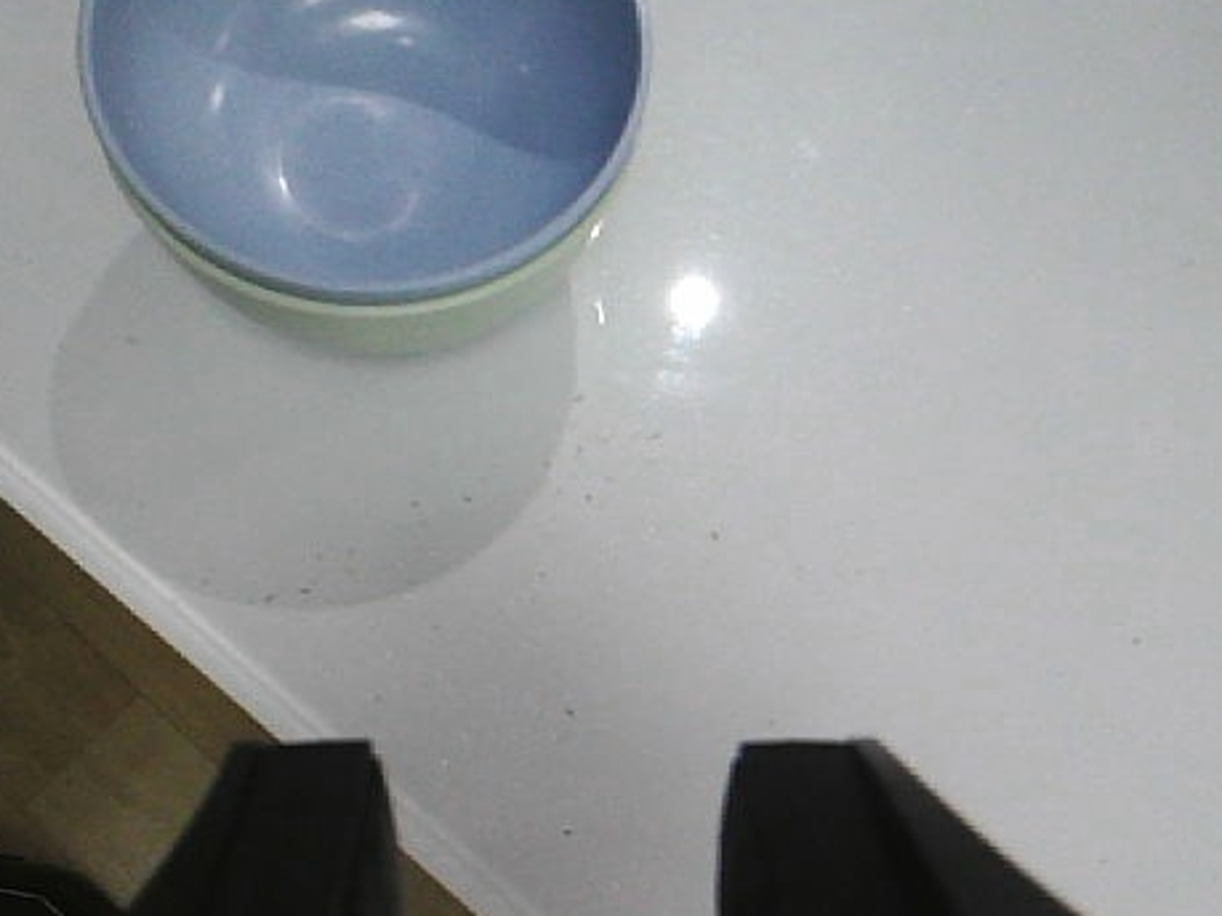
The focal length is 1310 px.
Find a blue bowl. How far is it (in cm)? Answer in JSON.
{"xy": [366, 91], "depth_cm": 37.4}
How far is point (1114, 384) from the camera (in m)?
0.371
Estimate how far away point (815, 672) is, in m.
0.331
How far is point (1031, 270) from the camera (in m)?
0.386
